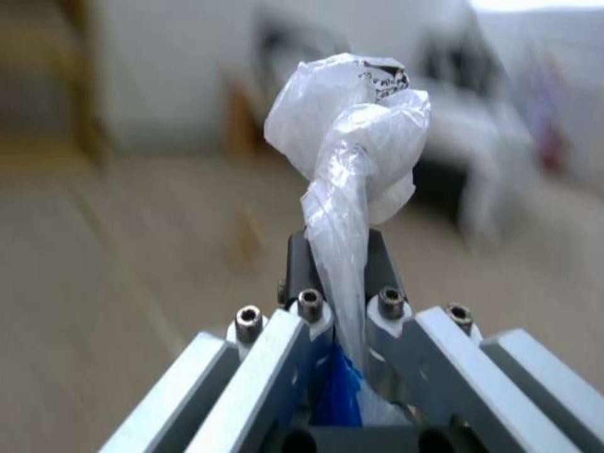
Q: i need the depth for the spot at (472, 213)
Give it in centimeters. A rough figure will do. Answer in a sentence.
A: The spot at (472, 213) lies at roughly 165 centimeters from the camera.
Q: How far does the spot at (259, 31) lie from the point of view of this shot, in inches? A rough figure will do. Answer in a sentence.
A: The distance from the camera to the spot at (259, 31) is 106 inches.
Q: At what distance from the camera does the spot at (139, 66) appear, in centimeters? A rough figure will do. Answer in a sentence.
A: The range from the camera to the spot at (139, 66) is 208 centimeters.
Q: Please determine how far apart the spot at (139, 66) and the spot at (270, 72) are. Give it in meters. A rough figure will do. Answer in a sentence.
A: In the real scene, the spot at (139, 66) and the spot at (270, 72) are separated by 1.00 meters, point to point.
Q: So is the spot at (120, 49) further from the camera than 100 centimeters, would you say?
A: Yes.
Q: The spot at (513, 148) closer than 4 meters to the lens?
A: Yes.
